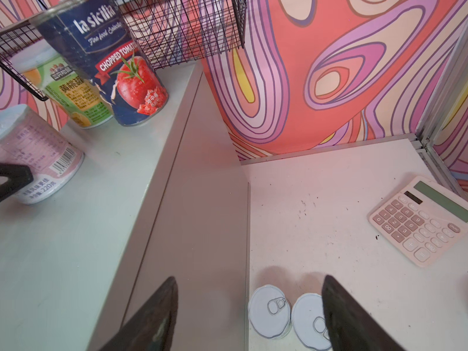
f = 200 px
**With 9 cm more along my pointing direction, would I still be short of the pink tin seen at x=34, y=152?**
yes

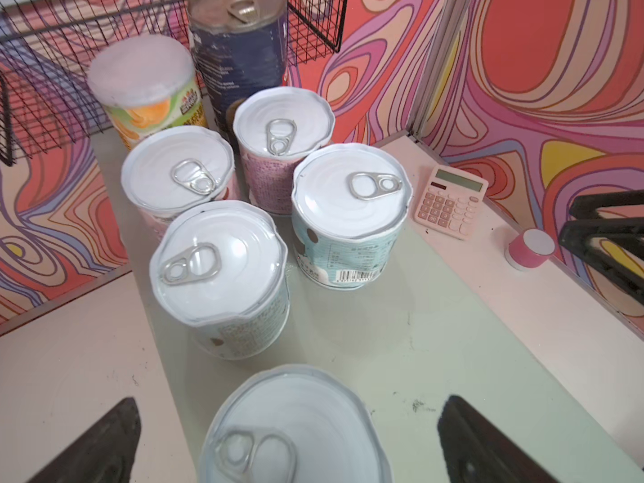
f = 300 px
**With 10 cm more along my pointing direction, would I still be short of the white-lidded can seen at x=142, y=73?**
yes

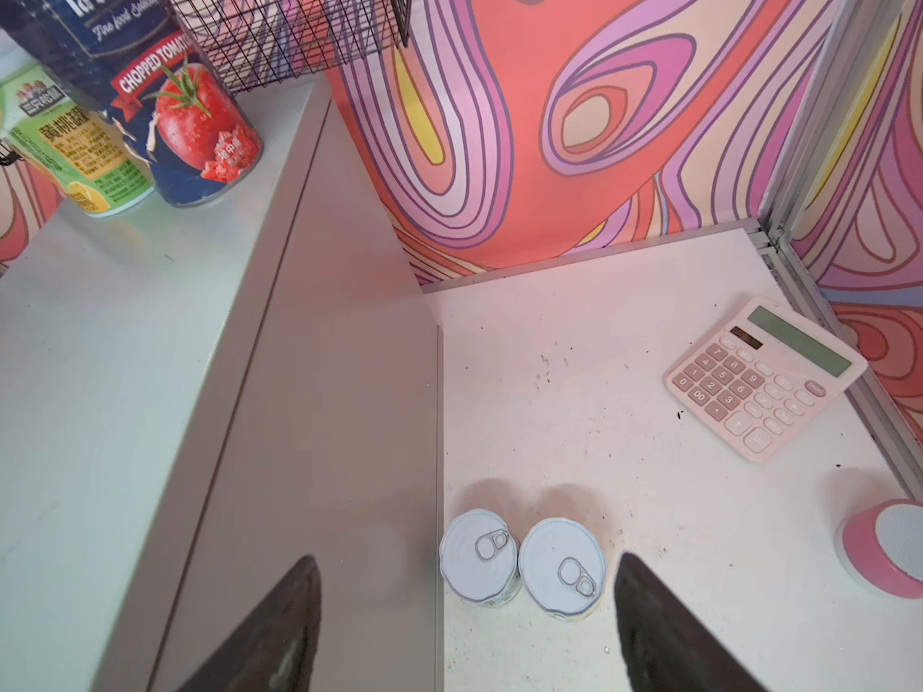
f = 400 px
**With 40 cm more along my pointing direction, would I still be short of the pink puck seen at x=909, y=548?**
no

